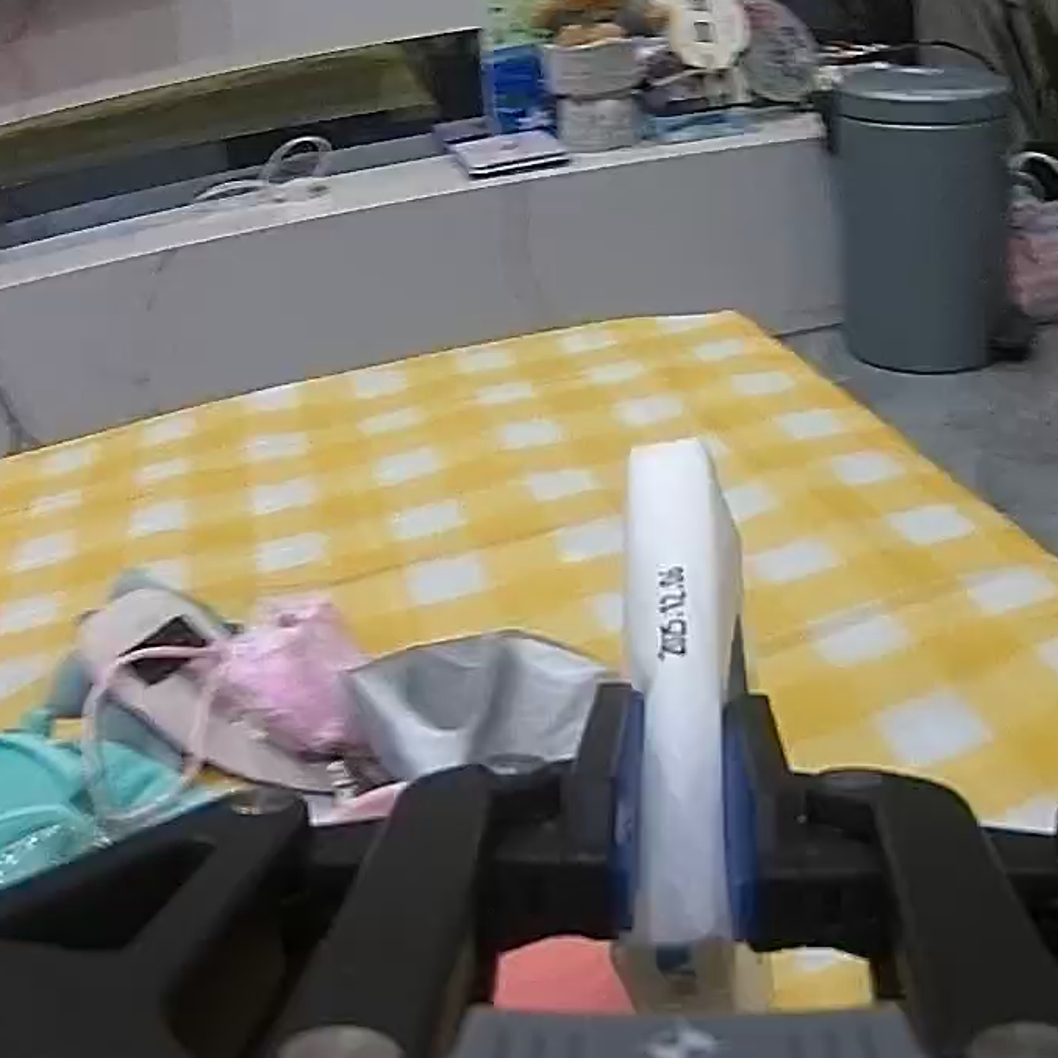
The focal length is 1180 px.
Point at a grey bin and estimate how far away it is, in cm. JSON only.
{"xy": [919, 139], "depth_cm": 144.3}
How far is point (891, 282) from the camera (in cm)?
155.1
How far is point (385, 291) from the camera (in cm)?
149.4
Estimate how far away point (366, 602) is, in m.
0.433
